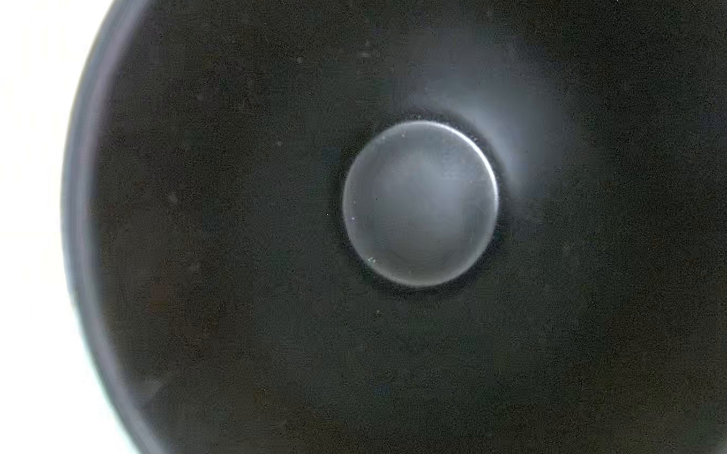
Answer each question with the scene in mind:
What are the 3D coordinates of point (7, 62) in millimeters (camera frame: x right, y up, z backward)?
(-153, 67, -167)

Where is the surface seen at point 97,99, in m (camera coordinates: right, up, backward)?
(-0.037, 0.017, -0.053)

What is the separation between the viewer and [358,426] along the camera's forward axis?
7.6 cm

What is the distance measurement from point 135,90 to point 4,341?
0.18m

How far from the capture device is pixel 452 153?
11.6cm

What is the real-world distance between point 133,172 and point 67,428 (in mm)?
172

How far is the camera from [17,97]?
16.7 cm

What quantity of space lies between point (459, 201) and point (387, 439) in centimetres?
7.0

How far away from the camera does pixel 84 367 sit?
0.17 metres

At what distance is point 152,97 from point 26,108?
0.514 ft

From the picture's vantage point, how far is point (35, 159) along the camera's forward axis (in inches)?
6.57

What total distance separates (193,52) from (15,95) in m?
0.16

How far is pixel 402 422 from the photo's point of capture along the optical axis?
0.08 m

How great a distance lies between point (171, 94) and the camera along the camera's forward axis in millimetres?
62

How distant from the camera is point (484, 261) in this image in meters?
0.11

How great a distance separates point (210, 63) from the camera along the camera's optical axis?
0.209 ft

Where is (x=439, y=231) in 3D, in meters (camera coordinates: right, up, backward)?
(0.026, -0.001, -0.120)

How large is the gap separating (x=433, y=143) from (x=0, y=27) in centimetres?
19.4
